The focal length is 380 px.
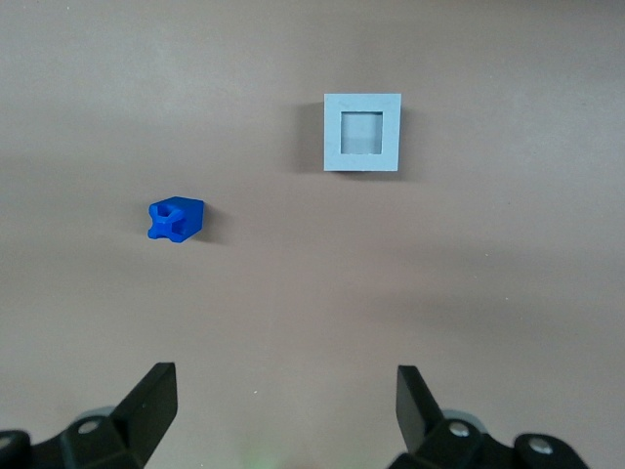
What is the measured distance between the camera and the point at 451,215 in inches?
21.58

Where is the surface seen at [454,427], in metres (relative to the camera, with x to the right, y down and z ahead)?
(0.037, 0.052, 0.100)

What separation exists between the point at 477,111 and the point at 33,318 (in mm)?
745

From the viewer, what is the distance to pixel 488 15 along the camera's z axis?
1.612ft

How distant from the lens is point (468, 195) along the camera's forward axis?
0.542 metres

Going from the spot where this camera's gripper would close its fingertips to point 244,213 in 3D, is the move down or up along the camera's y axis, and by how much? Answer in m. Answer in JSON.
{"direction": "up", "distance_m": 0.085}

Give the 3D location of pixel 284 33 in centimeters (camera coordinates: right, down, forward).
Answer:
(-4.3, -27.0, 50.1)

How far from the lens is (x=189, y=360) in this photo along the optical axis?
607mm

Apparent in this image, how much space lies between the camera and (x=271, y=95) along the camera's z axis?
519 mm

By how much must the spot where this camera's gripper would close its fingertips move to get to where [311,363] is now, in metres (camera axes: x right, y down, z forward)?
(0.000, 0.153, 0.448)

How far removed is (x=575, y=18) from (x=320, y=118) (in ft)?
1.174

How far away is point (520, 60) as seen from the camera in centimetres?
50.2

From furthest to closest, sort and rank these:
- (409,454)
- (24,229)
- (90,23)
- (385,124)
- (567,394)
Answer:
(567,394)
(24,229)
(90,23)
(385,124)
(409,454)

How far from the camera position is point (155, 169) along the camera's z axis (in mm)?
544

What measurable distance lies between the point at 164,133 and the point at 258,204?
0.166 meters

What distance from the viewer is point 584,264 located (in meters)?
0.558

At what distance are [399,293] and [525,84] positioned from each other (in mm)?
341

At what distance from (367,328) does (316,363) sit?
0.101 meters

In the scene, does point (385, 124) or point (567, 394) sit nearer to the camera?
point (385, 124)

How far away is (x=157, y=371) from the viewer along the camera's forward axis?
126 mm

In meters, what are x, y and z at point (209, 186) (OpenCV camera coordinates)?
(-0.156, -0.071, 0.547)

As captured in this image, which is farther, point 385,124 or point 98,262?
point 98,262

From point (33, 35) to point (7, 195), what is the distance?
9.12 inches

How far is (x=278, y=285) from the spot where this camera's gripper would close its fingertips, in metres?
0.425

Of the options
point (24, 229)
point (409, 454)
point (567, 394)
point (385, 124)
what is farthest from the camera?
point (567, 394)

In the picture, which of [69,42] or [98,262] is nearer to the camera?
[69,42]

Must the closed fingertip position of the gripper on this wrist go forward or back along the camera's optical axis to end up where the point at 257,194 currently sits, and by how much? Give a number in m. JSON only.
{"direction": "forward", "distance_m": 0.393}
